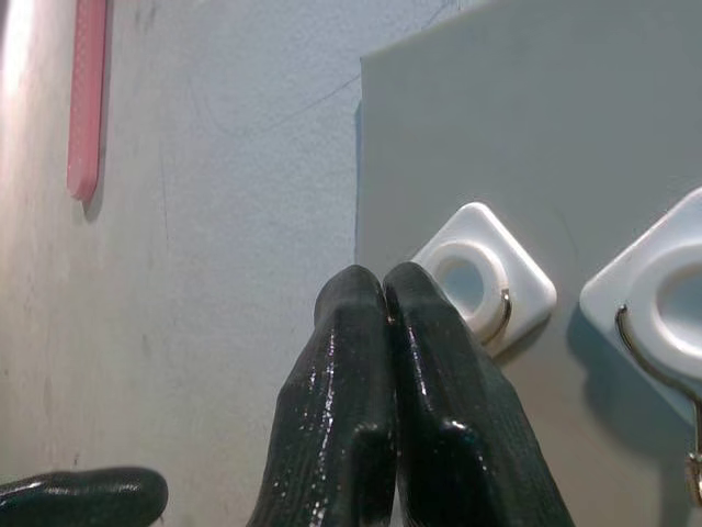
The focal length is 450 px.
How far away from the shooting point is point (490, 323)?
0.120 metres

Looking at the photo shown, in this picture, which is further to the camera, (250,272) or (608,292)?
(250,272)

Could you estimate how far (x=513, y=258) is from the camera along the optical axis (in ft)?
0.387

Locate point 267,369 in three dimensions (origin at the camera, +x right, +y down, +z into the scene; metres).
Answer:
(-0.043, 0.056, 0.225)

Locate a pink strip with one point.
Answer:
(85, 99)

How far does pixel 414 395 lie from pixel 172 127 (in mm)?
313

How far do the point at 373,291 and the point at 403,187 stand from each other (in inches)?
3.23

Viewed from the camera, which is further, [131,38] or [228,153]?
[131,38]

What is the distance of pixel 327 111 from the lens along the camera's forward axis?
7.62 inches

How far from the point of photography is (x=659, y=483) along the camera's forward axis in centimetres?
9.5

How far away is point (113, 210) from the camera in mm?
423

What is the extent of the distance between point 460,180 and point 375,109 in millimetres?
50

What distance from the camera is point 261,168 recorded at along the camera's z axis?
23.4 centimetres

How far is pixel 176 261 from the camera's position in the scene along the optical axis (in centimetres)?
31.1

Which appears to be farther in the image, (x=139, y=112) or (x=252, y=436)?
(x=139, y=112)

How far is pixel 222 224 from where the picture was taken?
26.1cm

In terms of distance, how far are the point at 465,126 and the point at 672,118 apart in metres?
0.053

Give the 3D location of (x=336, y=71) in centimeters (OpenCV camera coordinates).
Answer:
(-0.6, -7.9, 18.9)
